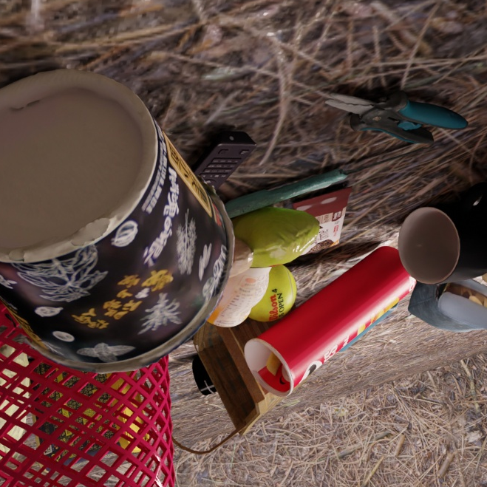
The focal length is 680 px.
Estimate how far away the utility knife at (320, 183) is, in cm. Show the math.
Edges: (226, 210), (416, 149)
True size across the view ≈ 16.4 cm
Apparent size = √((416 − 226)² + (210 − 149)²) = 200 px
Distance from the camera = focal length × true size / apparent size = 680 × 16.4 / 200 = 55.8 cm
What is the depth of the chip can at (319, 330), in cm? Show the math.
Edges: (254, 377), (405, 270)
True size across the view ≈ 21.0 cm
Apparent size = √((405 − 254)² + (377 − 270)²) = 185 px
Distance from the camera = focal length × true size / apparent size = 680 × 21.0 / 185 = 77.2 cm
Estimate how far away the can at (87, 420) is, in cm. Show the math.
Edges: (38, 421), (143, 421)
True size across the view ≈ 12.2 cm
Apparent size = 143 − 38 = 105 px
Distance from the camera = focal length × true size / apparent size = 680 × 12.2 / 105 = 79.0 cm
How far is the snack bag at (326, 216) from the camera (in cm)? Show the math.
Edges: (292, 205), (351, 189)
True size across the view ≈ 6.1 cm
Apparent size = √((351 − 292)² + (205 − 189)²) = 61 px
Distance from the camera = focal length × true size / apparent size = 680 × 6.1 / 61 = 68.0 cm
